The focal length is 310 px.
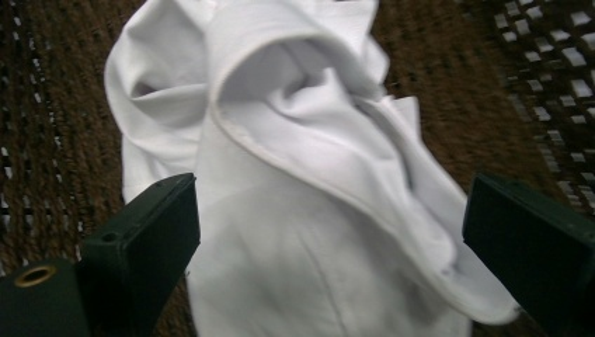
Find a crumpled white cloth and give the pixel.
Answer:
(293, 183)

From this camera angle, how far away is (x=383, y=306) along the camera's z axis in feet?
0.519

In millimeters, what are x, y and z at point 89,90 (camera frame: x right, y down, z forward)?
(-126, -47, 183)

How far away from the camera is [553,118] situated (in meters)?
0.160

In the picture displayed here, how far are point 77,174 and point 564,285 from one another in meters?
0.217

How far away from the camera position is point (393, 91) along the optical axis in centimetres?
17.0

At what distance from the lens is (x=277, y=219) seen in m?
0.157

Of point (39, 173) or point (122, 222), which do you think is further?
point (39, 173)

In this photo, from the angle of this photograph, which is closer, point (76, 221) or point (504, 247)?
point (504, 247)

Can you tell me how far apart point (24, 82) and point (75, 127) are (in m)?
0.034

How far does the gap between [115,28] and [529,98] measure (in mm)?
243

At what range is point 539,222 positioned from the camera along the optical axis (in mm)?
68

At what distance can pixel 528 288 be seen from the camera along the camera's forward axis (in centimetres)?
7.1

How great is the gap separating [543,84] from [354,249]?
132 millimetres

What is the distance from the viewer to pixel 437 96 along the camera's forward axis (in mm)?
169

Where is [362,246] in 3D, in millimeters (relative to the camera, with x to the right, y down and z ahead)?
(33, 40, 157)

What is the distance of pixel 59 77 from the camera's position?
0.185 m
